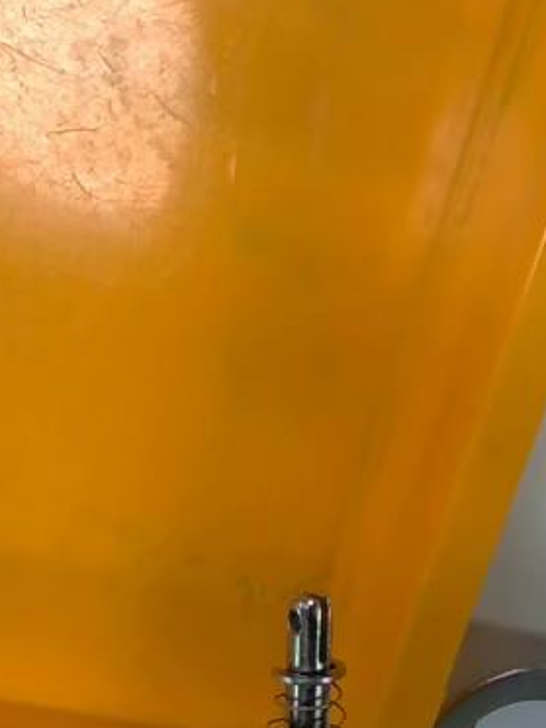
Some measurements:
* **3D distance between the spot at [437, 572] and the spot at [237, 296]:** 0.100m
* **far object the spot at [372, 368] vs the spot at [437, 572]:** The spot at [372, 368]
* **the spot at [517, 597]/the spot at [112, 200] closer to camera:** The spot at [112, 200]
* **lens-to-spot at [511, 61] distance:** 0.209m
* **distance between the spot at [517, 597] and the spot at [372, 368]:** 0.098m
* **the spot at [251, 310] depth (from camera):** 0.234m
